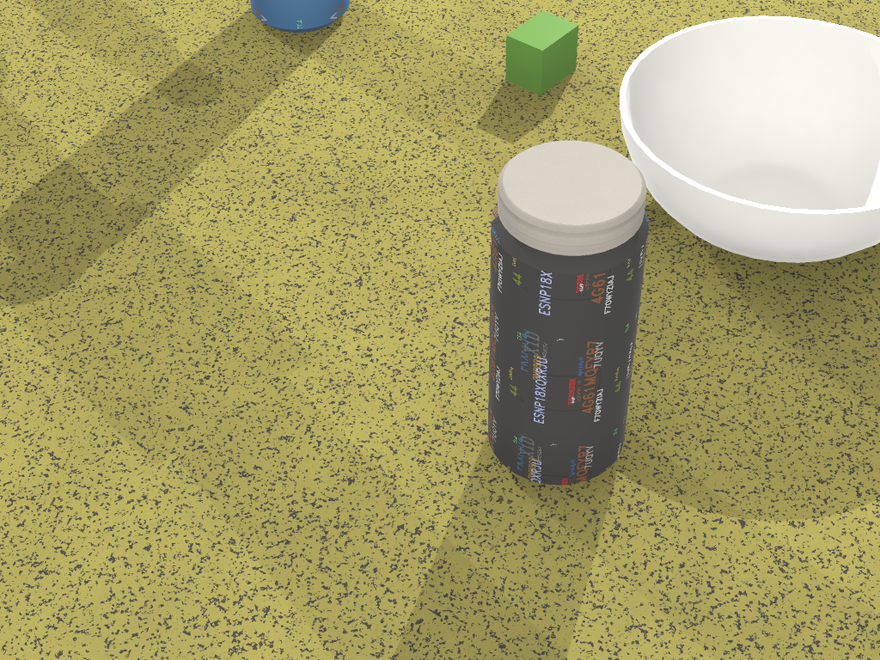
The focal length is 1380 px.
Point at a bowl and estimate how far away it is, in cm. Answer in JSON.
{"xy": [761, 135], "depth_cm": 77.5}
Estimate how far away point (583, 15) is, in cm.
89.2
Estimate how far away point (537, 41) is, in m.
0.81
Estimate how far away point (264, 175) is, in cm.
77.3
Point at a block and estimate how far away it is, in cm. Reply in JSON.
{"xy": [541, 52], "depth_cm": 80.6}
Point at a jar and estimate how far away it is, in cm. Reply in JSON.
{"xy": [564, 308], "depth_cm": 52.9}
